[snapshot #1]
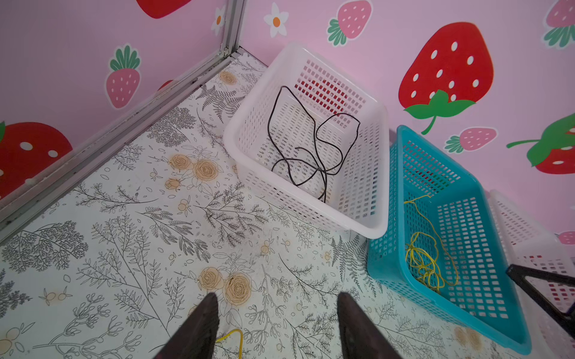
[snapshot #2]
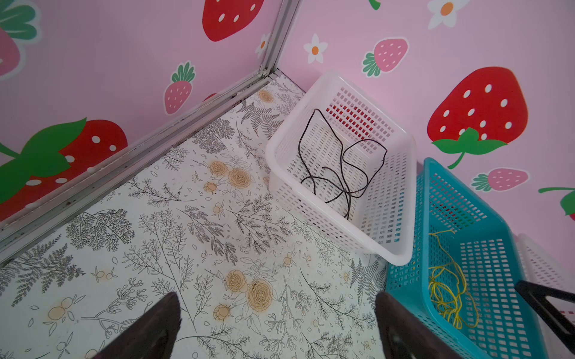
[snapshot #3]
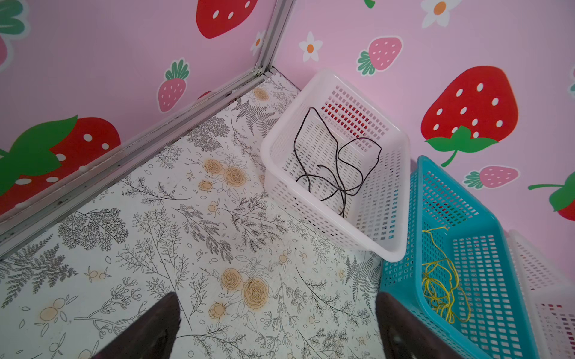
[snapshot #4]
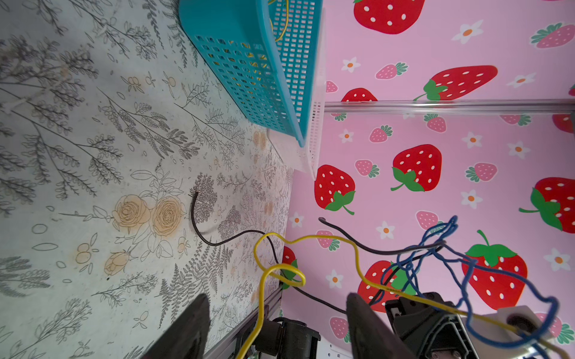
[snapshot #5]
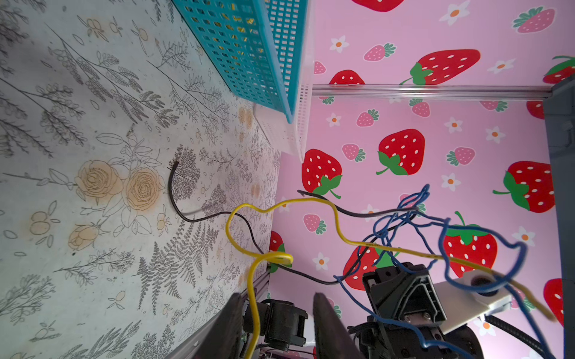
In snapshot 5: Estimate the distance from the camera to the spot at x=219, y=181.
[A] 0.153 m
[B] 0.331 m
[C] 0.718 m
B
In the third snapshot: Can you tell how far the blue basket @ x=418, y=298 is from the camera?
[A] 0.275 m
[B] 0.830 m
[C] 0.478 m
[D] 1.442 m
A
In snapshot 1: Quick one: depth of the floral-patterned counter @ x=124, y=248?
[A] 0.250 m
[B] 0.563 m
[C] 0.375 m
A
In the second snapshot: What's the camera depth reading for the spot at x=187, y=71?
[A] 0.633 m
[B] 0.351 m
B
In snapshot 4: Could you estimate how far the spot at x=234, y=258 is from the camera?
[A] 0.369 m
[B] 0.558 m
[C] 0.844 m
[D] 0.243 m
A
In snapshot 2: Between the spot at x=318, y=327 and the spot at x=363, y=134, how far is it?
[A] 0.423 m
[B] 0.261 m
A
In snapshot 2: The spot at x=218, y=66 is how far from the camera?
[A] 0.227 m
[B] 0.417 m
B
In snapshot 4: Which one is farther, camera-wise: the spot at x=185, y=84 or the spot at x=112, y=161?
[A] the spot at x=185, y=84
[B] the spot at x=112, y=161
A
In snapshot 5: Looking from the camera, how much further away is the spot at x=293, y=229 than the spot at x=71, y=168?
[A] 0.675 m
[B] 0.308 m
A
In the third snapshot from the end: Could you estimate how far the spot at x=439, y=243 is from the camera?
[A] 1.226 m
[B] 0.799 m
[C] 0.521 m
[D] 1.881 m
C
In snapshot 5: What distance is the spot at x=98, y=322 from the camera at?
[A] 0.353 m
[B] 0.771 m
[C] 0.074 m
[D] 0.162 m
D
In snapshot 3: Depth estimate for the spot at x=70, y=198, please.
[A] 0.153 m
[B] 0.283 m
B
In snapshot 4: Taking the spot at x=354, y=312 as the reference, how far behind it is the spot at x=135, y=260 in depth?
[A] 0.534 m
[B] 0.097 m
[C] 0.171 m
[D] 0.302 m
B
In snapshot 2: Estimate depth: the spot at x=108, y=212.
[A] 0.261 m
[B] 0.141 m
A
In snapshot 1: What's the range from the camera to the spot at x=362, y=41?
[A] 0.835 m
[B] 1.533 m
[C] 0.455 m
C
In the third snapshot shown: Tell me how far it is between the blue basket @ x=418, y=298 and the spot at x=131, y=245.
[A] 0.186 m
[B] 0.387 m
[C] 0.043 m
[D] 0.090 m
B
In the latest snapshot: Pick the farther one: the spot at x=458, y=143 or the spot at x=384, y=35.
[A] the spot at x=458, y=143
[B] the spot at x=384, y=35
A
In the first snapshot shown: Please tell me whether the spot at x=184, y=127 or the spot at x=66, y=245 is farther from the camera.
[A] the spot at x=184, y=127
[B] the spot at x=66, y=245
A
